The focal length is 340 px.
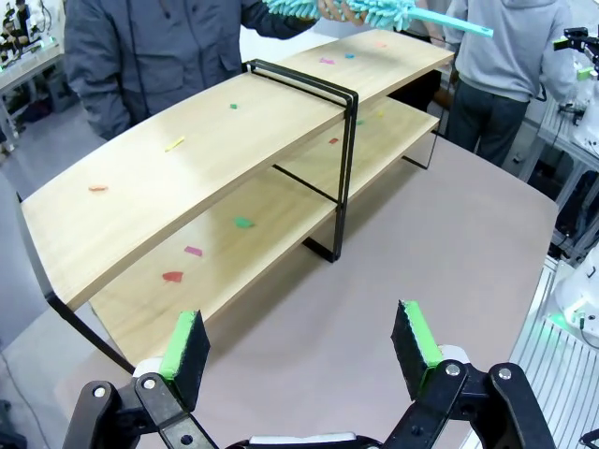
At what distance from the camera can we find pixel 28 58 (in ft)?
8.063

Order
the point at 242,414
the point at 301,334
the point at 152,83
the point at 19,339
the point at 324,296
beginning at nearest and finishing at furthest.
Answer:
the point at 242,414, the point at 301,334, the point at 324,296, the point at 152,83, the point at 19,339

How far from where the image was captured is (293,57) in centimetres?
54.8

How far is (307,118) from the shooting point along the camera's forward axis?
16.04 inches

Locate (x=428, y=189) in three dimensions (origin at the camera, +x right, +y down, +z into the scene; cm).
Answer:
(32.8, -10.2, 82.0)

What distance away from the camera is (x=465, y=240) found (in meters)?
0.710

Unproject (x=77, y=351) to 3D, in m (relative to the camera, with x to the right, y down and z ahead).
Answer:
(-1.033, 0.567, 1.272)

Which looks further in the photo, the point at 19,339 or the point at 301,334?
the point at 19,339

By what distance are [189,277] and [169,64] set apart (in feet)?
1.689

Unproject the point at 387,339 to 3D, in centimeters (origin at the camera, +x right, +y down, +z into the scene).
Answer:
(15.7, 19.4, 56.7)

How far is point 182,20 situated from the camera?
635 mm

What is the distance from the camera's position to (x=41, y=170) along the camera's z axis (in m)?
2.256

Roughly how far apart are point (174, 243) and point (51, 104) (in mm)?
3889

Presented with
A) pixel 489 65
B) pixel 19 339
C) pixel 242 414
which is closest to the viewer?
pixel 242 414

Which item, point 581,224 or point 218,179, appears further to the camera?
point 581,224

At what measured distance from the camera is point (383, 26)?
48.4cm

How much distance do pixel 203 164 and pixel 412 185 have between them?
619mm

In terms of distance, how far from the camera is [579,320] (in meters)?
0.657

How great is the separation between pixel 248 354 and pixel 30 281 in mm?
1800

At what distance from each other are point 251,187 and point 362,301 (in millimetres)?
293

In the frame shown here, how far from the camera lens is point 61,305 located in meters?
0.228

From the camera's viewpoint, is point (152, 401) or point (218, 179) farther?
point (218, 179)

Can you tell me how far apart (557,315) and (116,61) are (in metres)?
1.244
